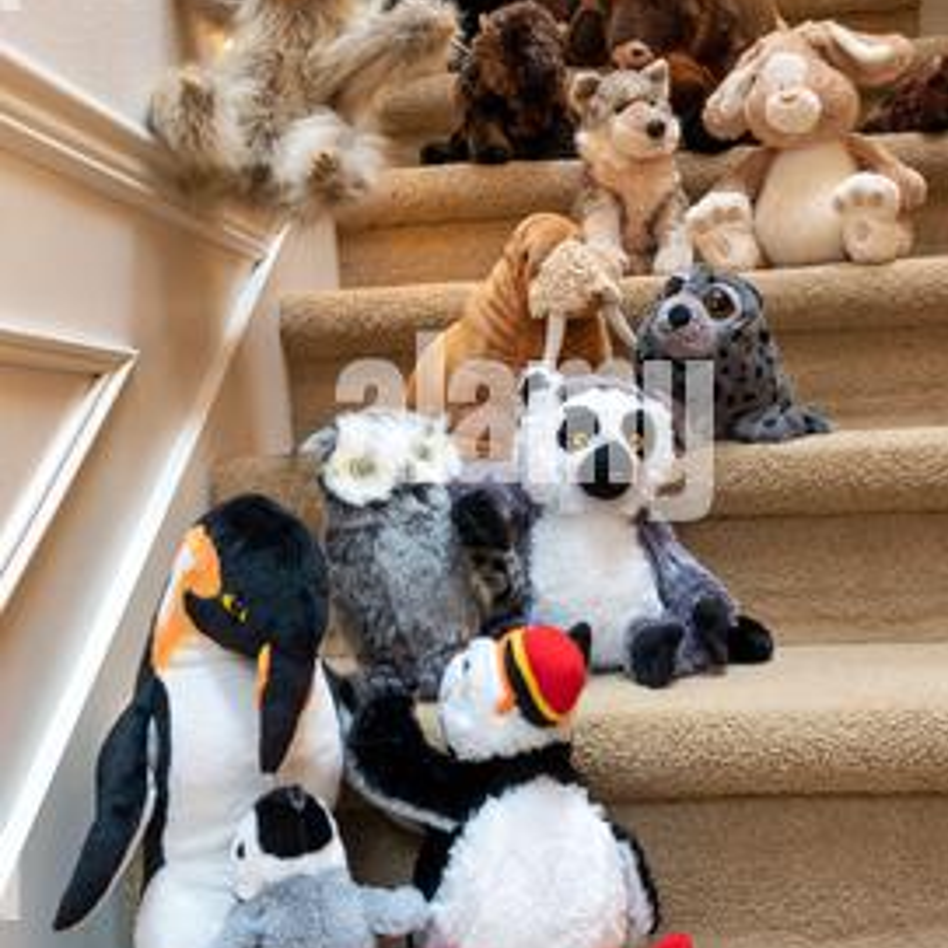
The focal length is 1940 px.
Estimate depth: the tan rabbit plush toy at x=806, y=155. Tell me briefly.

That's 2.21 m.

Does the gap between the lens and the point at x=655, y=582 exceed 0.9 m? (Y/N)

Y

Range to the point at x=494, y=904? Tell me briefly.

Looks like 1.43 m.

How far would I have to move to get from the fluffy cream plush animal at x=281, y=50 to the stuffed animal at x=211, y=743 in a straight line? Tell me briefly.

Roughly 0.75 m.

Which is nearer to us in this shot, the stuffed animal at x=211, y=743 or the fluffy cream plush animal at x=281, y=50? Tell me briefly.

The stuffed animal, it seems.

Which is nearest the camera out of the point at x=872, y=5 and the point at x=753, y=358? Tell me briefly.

Closer: the point at x=753, y=358

